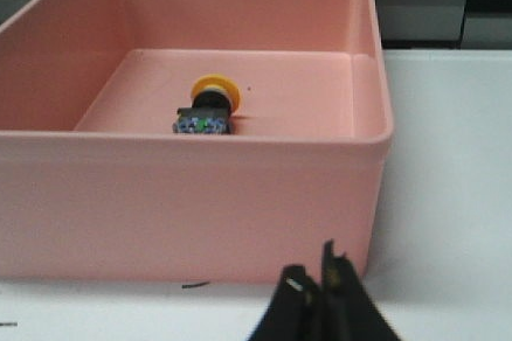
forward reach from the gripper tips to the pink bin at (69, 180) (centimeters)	16
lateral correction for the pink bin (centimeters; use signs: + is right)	-12
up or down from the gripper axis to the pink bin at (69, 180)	down
